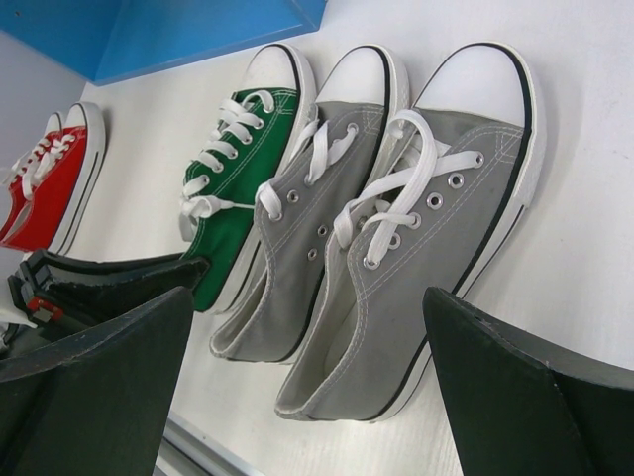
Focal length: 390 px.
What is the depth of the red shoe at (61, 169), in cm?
59.1
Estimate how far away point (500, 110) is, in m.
0.215
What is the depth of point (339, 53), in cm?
36.2
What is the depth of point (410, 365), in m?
0.222
